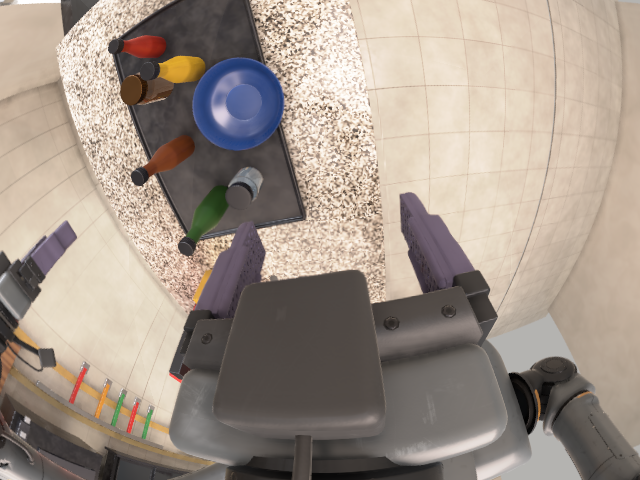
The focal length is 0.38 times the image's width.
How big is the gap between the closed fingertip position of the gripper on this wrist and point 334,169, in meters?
0.385

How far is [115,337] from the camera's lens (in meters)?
1.408

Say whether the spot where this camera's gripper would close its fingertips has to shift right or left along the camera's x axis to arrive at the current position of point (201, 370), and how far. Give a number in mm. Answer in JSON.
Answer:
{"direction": "left", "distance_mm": 43}

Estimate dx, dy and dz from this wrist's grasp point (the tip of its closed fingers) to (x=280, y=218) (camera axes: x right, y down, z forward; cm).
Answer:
(-10.0, -4.2, 41.9)

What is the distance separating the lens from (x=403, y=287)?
2.073 meters

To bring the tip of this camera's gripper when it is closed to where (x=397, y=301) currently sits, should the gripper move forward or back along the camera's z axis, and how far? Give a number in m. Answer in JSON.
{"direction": "back", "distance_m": 0.087}

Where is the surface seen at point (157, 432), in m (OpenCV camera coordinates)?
(-1.536, 1.820, 1.418)

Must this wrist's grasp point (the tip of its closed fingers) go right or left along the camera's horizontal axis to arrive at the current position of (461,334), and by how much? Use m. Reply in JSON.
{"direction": "right", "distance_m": 0.034}

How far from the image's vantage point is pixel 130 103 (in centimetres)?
29.5

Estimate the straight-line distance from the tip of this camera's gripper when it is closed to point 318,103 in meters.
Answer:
0.374

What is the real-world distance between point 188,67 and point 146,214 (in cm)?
44.9

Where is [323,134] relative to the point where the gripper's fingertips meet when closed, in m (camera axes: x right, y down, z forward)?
(0.002, -0.206, 0.309)

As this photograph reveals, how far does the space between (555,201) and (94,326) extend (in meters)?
4.056

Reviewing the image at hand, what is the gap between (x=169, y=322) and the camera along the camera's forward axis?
2147 millimetres

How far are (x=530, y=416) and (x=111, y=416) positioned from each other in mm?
2430

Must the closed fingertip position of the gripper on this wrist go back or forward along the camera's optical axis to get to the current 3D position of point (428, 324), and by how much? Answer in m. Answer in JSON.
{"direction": "back", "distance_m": 0.096}

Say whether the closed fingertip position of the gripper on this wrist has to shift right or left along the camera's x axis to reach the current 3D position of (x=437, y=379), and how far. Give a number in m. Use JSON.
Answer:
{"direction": "right", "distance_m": 0.023}

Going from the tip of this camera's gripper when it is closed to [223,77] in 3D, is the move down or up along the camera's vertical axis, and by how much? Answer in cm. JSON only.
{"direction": "up", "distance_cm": 29.6}

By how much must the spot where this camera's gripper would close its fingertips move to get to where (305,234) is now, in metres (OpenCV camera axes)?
(-0.042, -0.004, 0.461)

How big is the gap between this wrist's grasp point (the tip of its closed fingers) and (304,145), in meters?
0.376
